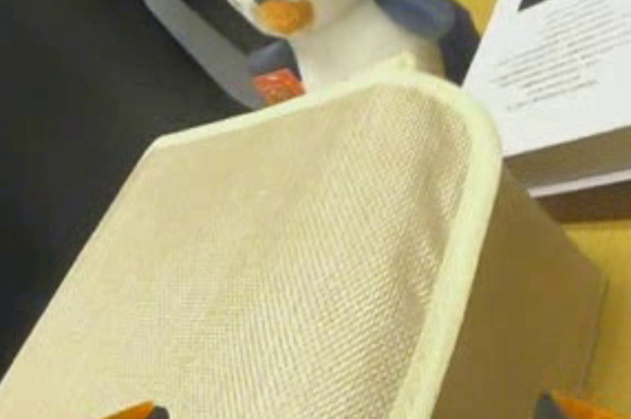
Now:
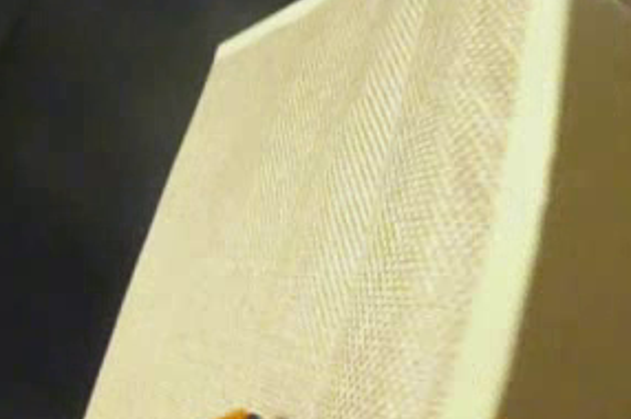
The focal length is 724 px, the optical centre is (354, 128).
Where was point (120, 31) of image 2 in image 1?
[19, 93]
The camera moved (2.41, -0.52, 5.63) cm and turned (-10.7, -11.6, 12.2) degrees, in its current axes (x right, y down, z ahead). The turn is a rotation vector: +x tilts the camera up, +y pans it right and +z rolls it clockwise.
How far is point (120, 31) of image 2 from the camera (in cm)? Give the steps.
Same point in image 1: (19, 93)
Lens distortion: too large to triangulate
Estimated depth ≈ 96.2 cm
